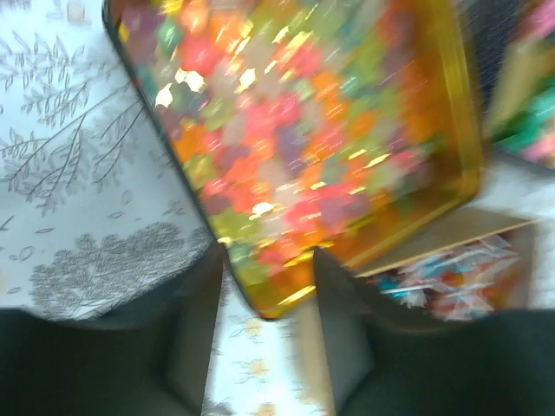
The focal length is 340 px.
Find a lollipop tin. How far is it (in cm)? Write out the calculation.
Pixel: (316, 121)
Opposite edges: (177, 166), (456, 22)
Span in the image = √((456 - 177)² + (166 - 22)²) = 314 px
Actual span ≈ 17.6 cm
Depth = focal length · actual span / span in the image = 340 · 17.6 / 314 = 19.1 cm
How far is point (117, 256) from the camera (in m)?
0.198
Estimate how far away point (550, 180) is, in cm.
31.9
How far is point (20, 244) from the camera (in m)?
0.180
